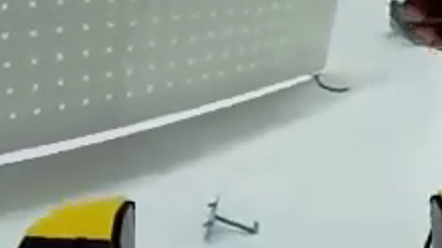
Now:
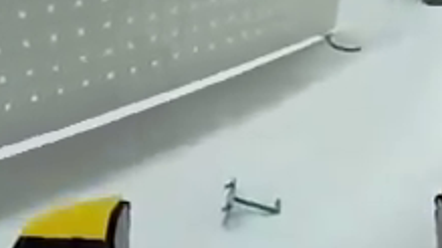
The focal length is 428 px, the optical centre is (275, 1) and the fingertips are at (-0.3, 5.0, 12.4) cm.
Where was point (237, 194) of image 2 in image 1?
[218, 213]
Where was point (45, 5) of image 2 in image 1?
[55, 26]
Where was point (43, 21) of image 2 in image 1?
[52, 40]
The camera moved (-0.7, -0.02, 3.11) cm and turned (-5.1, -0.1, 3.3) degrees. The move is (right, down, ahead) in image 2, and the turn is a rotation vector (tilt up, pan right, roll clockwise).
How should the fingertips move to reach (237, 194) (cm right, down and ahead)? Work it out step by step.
Match in image 1: (218, 213)
Lens distortion: too large to triangulate
Depth ≈ 31.6 cm
Right of the camera ≈ -3.0 cm
Down from the camera ≈ 15.4 cm
From the fingertips = (right, down, depth) - fingertips = (-3.0, 15.4, 31.6) - (-0.3, 5.0, 12.4) = (-2.7, 10.4, 19.2) cm
If I closed now, would that point be between the fingertips? no
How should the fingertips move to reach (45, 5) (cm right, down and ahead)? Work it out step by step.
Match in image 1: (55, 26)
Lens distortion: too large to triangulate
Depth ≈ 30.7 cm
Right of the camera ≈ -18.4 cm
Down from the camera ≈ 0.3 cm
From the fingertips = (right, down, depth) - fingertips = (-18.4, 0.3, 30.7) - (-0.3, 5.0, 12.4) = (-18.1, -4.7, 18.3) cm
If I closed now, would that point be between the fingertips? no
